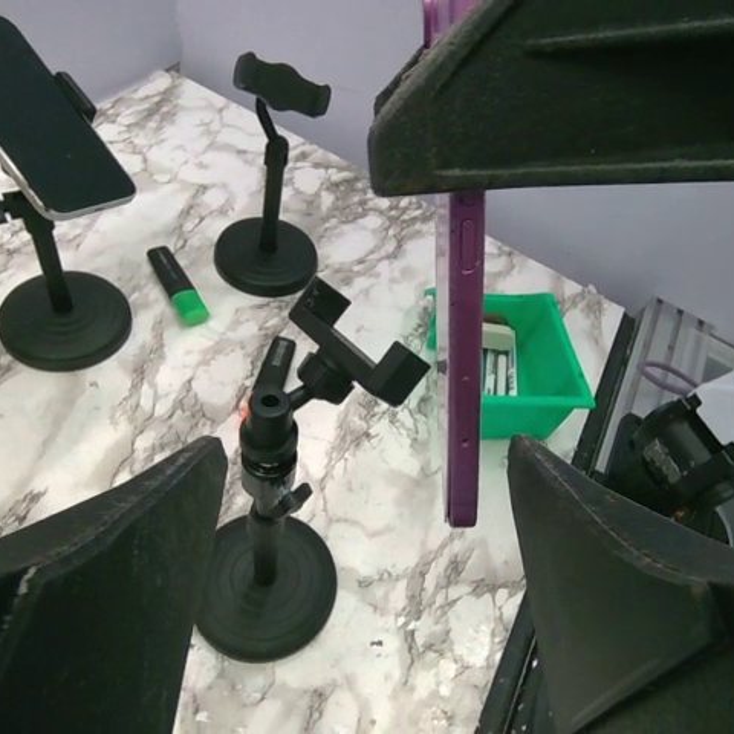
(1) If a background remover erased everything farther away than the nearer of the purple phone at 457,210 and the black phone at 46,146, would the purple phone at 457,210 survive?
[a] no
[b] yes
Solution: b
(2) If a depth image from this camera shows near things brighter, would the black phone at 46,146 appear brighter than the purple phone at 457,210?
[a] no
[b] yes
Solution: a
(3) Scanning the photo from the right edge inward, does the purple phone at 457,210 show up earlier than the black phone at 46,146?
[a] yes
[b] no
Solution: a
(4) If something struck the black phone at 46,146 on its left as seen in the photo, would the black phone at 46,146 move toward the edge or the middle of the frame?
[a] the middle
[b] the edge
Solution: a
